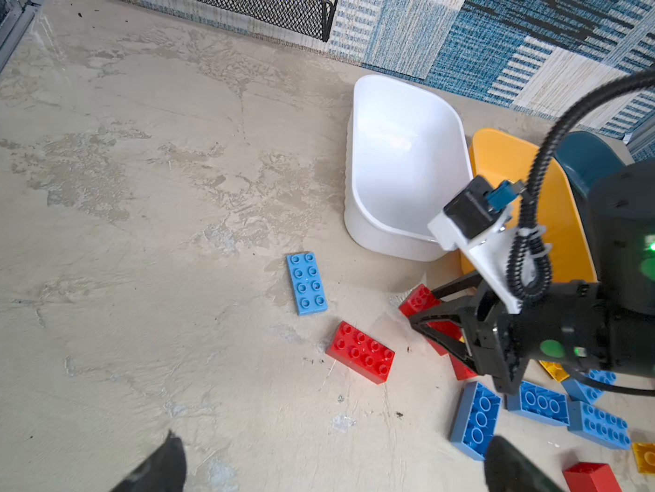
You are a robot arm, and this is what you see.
Query: Suppose the blue brick at (481, 403) gets nudged to the right in the picture; would it end up more centred?
Result: no
Query: To make space for a caption beside the blue brick at (481, 403), away from the red block at (357, 351), should the image be padded on the right or left edge?
Result: right
